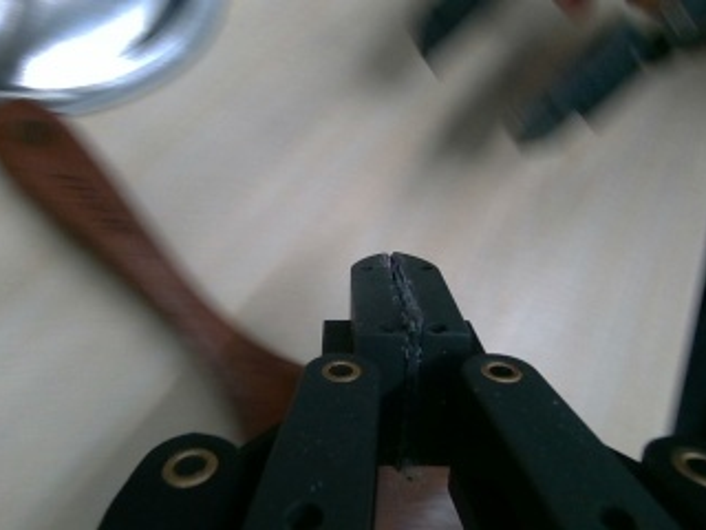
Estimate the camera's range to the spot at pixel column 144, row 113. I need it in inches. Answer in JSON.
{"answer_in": 6.3}
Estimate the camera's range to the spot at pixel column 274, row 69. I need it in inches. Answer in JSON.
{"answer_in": 7.1}
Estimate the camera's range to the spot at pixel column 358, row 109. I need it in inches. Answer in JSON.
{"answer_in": 7.2}
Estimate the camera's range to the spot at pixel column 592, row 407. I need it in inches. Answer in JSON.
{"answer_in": 6.1}
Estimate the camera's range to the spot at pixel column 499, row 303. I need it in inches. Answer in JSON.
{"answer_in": 6.4}
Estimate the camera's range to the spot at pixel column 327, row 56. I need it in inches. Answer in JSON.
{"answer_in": 7.5}
